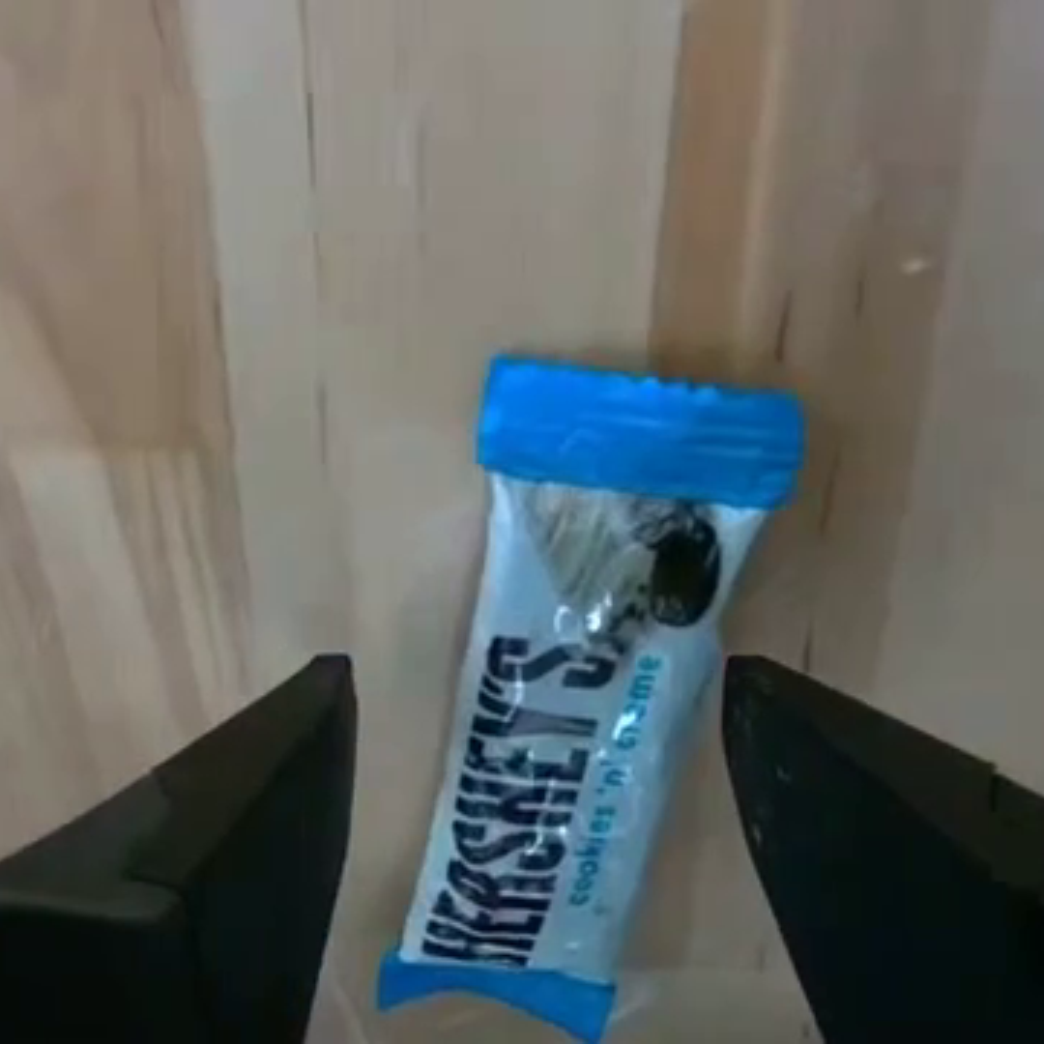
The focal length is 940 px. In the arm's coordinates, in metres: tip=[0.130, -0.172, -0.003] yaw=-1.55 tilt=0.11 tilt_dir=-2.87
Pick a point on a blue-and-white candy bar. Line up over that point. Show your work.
Blue-and-white candy bar: at (587, 761)
Going straight down, the gripper lands at: (544, 694)
Gap right in the image ≈ 0.005 m
Gap up in the image ≈ -0.009 m
Image right, in the arm's axes = (cos(yaw), sin(yaw)) = (cos(-1.55), sin(-1.55)) = (0.021, -1.000)
Image up, in the arm's axes = (-sin(yaw), cos(yaw)) = (1.000, 0.021)
Move = gap right · image right + gap up · image up = 0.005 · (0.021, -1.000) + (-0.009) · (1.000, 0.021) = (-0.009, -0.005) m
Target = tip + move = (0.130, -0.172) + (-0.009, -0.005) = (0.121, -0.177) m
Length of the move = √((-0.009)² + (-0.005)²) = 0.010 m
Lined up already (within 0.02 m)? 0.010 < 0.02, so yes
